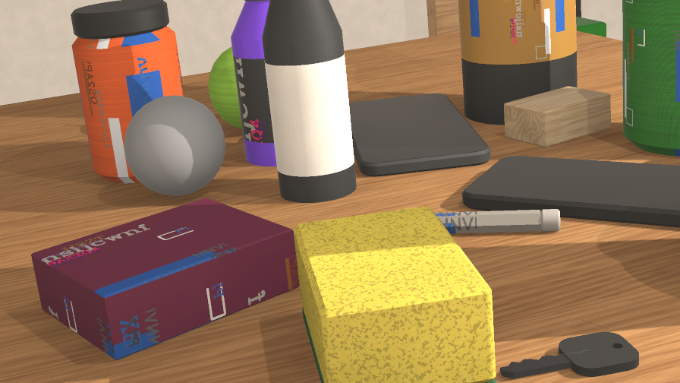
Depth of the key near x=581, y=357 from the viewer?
35.0 centimeters
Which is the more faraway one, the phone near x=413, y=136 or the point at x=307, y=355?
the phone near x=413, y=136
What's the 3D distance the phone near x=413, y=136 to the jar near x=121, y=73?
17.9 centimeters
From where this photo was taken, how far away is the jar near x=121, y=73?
58.3 centimeters
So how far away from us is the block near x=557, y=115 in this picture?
60.0 centimeters
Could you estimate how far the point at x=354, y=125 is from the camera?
65.9 centimeters
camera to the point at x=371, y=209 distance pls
52.6 centimeters
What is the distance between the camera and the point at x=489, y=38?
64.3 centimeters
